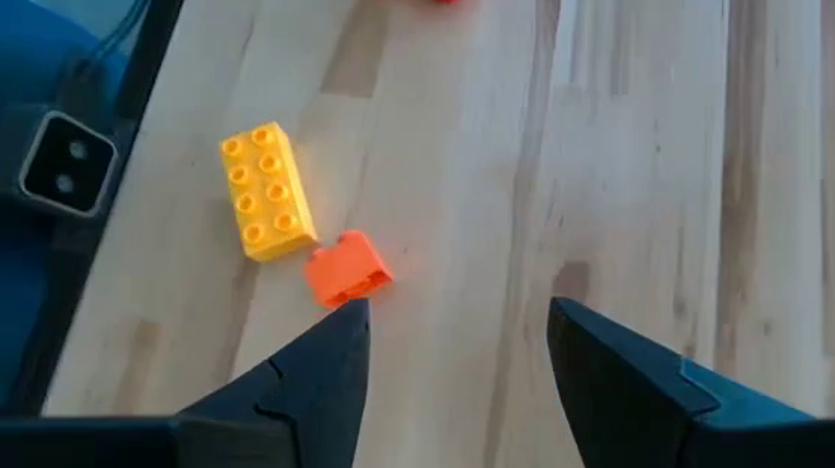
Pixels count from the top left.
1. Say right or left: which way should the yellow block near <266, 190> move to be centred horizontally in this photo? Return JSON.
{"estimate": "right"}
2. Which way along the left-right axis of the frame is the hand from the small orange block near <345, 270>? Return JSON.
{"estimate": "right"}
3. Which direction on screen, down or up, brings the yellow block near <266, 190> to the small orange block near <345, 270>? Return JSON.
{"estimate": "down"}
